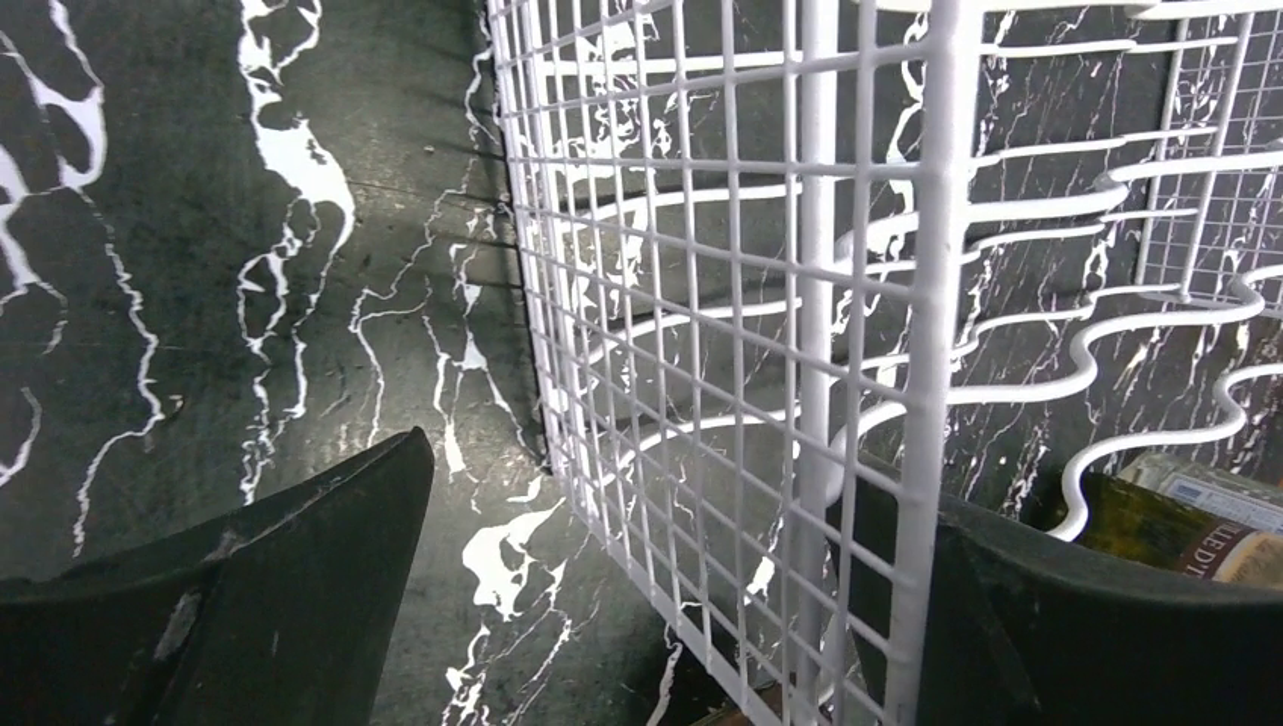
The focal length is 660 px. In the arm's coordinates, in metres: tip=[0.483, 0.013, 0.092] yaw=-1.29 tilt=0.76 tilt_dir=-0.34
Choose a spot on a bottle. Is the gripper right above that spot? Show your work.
Bottle: pixel (1147, 530)
Going straight down, the gripper lands at: (511, 369)
Gap right in the image ≈ 0.332 m
Gap up in the image ≈ -0.122 m
Image right, in the arm's axes = (cos(yaw), sin(yaw)) = (cos(-1.29), sin(-1.29)) = (0.277, -0.961)
Image up, in the arm's axes = (-sin(yaw), cos(yaw)) = (0.961, 0.277)
Move = gap right * image right + gap up * image up = 0.332 * (0.277, -0.961) + (-0.122) * (0.961, 0.277) = (-0.025, -0.353) m
New position = tip + move = (0.483, 0.013) + (-0.025, -0.353) = (0.458, -0.340) m
Length of the move = sqrt((-0.025)^2 + (-0.353)^2) = 0.354 m
Lined up (within 0.02 m)? 0.354 >= 0.02, so no
